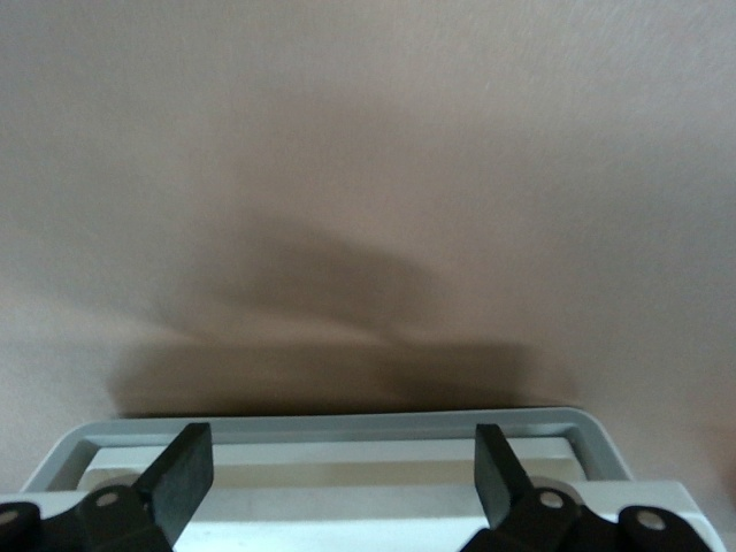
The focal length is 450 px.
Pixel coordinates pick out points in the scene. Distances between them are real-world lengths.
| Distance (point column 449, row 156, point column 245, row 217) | 0.087 m |
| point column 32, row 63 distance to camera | 0.159 m |
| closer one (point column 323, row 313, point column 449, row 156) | Point column 449, row 156 |
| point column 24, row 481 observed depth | 0.289 m |
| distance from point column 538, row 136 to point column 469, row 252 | 0.053 m |
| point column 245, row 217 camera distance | 0.187 m |
